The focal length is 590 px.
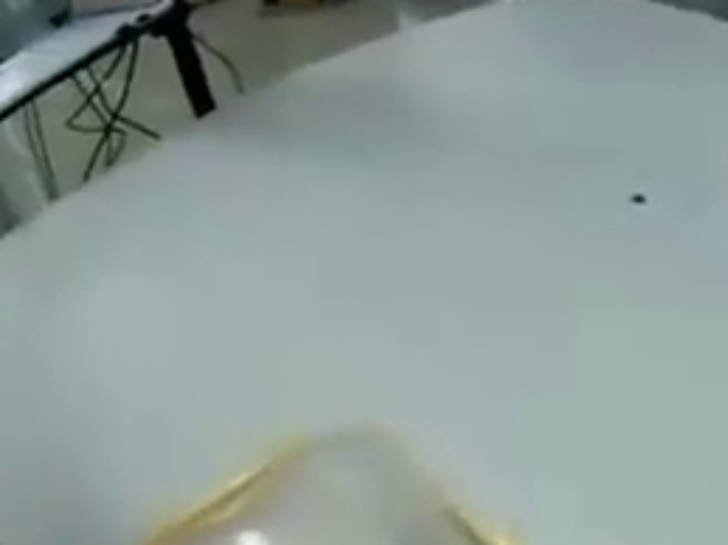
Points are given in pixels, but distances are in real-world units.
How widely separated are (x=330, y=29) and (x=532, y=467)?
13.771 feet

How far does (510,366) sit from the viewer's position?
280mm

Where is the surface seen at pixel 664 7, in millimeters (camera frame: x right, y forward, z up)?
(476, 826, 465)

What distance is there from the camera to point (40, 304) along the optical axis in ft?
1.42

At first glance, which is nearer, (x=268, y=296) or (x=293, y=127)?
(x=268, y=296)

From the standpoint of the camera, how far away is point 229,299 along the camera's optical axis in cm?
37.2

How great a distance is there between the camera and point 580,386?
26.3 centimetres

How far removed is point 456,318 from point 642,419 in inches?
4.43

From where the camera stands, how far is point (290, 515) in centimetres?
23.7

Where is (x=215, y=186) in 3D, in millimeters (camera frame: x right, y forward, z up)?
(-130, 514, 79)

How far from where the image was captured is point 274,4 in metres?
5.06

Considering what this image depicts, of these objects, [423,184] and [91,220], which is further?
[91,220]

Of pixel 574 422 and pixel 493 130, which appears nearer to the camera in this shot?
pixel 574 422

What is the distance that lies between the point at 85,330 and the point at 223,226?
13.1 centimetres

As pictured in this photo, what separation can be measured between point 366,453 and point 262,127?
1.423 feet

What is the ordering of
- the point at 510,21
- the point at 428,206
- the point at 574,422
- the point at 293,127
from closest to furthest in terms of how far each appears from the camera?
the point at 574,422 → the point at 428,206 → the point at 293,127 → the point at 510,21

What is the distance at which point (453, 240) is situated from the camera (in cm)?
37.3

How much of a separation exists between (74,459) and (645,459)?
0.953 ft

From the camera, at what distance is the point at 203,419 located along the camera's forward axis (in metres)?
0.29

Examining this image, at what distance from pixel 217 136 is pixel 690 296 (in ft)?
1.61

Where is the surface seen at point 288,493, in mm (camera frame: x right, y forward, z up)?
(-34, 248, -96)

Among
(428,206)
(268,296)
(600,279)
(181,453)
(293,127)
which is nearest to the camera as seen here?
(181,453)

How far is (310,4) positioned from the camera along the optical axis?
4812 millimetres
